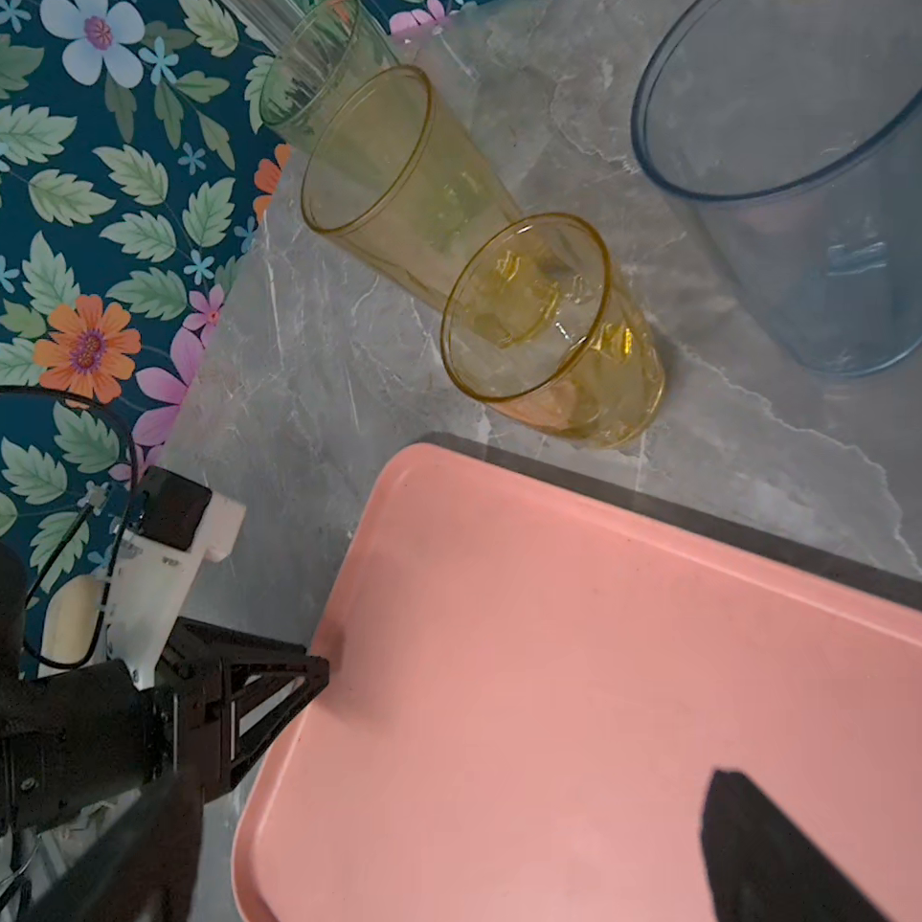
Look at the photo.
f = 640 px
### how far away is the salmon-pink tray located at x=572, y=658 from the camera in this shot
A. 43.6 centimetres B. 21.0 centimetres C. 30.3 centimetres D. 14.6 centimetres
C

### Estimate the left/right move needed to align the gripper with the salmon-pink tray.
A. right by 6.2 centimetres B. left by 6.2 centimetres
A

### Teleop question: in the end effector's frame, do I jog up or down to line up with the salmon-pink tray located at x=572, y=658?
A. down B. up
A

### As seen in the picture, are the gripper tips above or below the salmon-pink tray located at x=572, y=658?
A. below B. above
A

